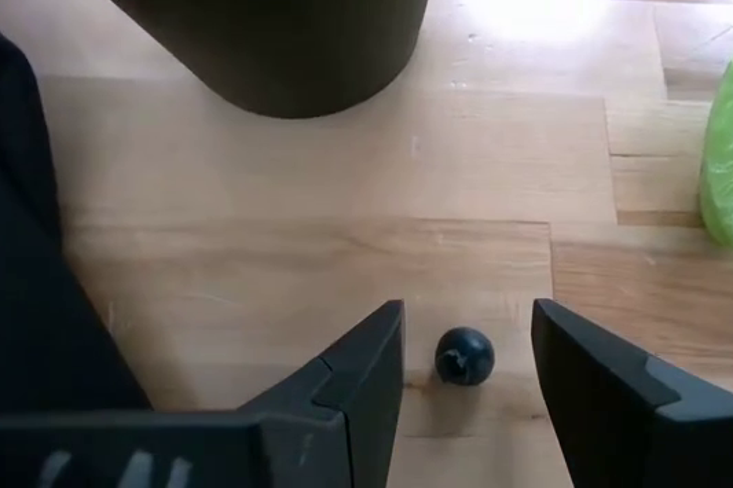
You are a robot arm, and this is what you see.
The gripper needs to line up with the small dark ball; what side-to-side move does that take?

For the fingers to line up with the small dark ball, the hand should shift 0.2 cm to the left.

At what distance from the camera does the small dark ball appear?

The small dark ball is at a depth of 11.2 cm.

